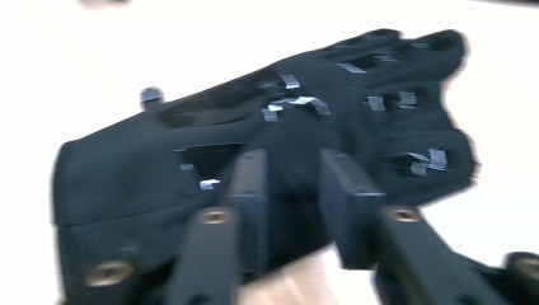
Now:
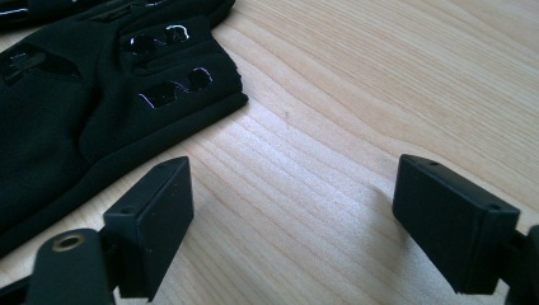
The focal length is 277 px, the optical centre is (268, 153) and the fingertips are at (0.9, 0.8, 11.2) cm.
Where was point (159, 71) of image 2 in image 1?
[404, 139]
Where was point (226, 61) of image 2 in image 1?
[464, 143]
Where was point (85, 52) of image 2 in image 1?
[334, 97]
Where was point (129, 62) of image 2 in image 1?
[373, 120]
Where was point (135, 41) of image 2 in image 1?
[377, 98]
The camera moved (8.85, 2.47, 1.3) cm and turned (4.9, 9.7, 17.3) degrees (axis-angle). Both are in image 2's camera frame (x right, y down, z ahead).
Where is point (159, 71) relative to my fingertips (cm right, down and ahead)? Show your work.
In image 1: (404, 139)
Lens distortion: small
With the camera's turn undone = (404, 139) rotated by (-4.9, -9.7, -17.3) degrees = (344, 132)
Shift in x = 344 - 159 = 185 px
Pixels from centre = 344 - 268 = 76 px
Depth = (focal length * move right - pixels from centre * move ahead) / shift = (277 * 8.85 - 76 * 1.3) / 185 = (2451.45 - 98.8) / 185 = 2352.65 / 185 = 12.7 cm
Right of the camera = (x - centre x) * depth / focal length = (159 - 268) * 12.7 / 277 = -5.0 cm
Down from the camera = (y - centre y) * depth / focal length = (71 - 153) * 12.7 / 277 = -3.8 cm
From the fingertips = (right, down, depth) - fingertips = (-5.0, -3.8, 12.7) - (0.9, 0.8, 11.2) = (-5.9, -4.6, 1.5) cm
Is that point where the fingertips would close? no
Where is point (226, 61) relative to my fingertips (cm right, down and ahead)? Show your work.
In image 1: (464, 143)
Lens distortion: small
With the camera's turn undone = (464, 143) rotated by (-4.9, -9.7, -17.3) degrees = (393, 121)
Shift in x = 393 - 226 = 167 px
Pixels from centre = 393 - 268 = 125 px
Depth = (focal length * move right - pixels from centre * move ahead) / shift = (277 * 8.85 - 125 * 1.3) / 167 = (2451.45 - 162.5) / 167 = 2288.95 / 167 = 13.7 cm
Right of the camera = (x - centre x) * depth / focal length = (226 - 268) * 13.7 / 277 = -2.1 cm
Down from the camera = (y - centre y) * depth / focal length = (61 - 153) * 13.7 / 277 = -4.6 cm
From the fingertips = (right, down, depth) - fingertips = (-2.1, -4.6, 13.7) - (0.9, 0.8, 11.2) = (-3.0, -5.4, 2.5) cm
Is that point where the fingertips would close? no
